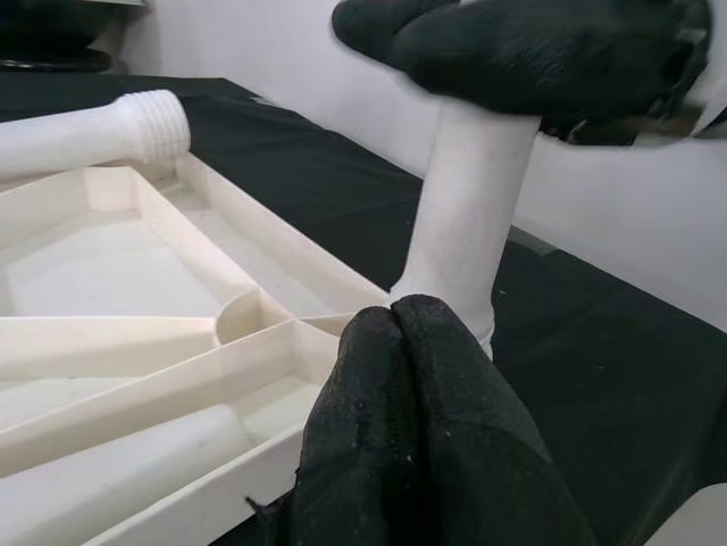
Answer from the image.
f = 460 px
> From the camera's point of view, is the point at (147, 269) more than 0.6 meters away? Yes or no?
no
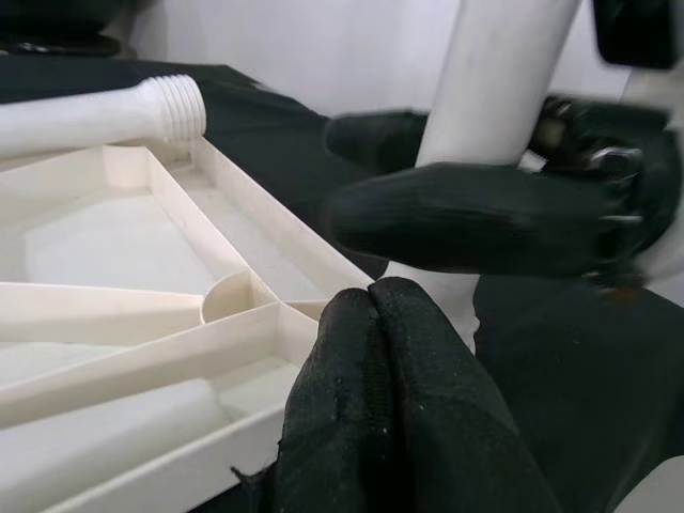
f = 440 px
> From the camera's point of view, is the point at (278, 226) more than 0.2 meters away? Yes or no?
yes
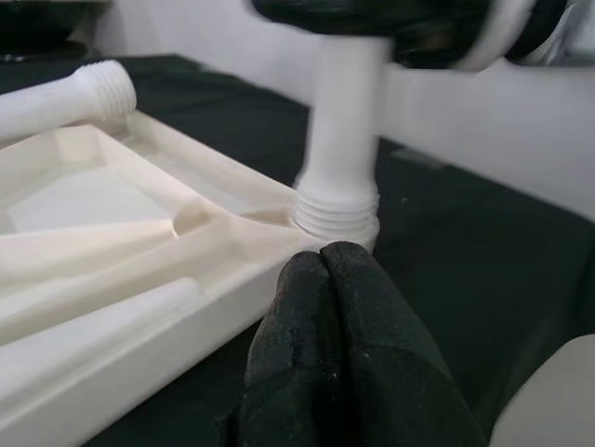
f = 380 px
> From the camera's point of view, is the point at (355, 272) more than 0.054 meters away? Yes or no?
yes
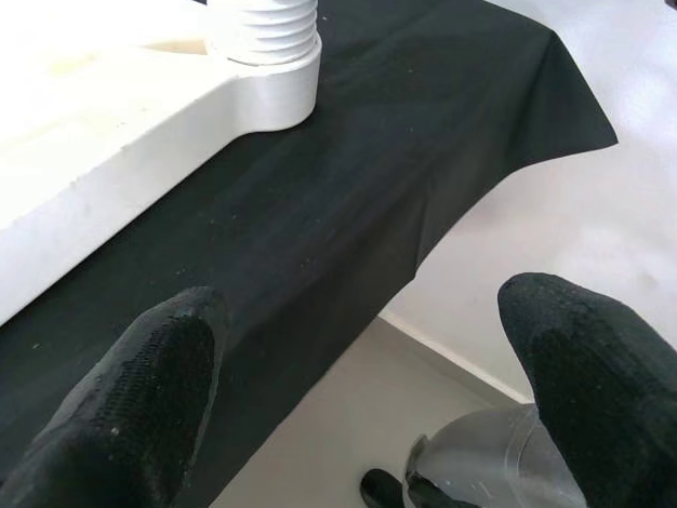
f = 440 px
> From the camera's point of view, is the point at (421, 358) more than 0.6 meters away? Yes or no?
yes
